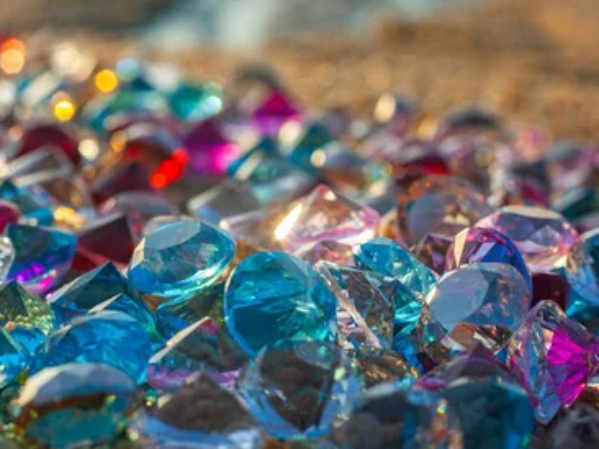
> Planning a pinch grasp: is the colorful gemstone at (279, 303) narrower than the 0.03 m finger gap? Yes or no?
yes
> How far is the colorful gemstone at (279, 303) from where the picture was taken? Tell me briefly.
0.255 m from the camera.
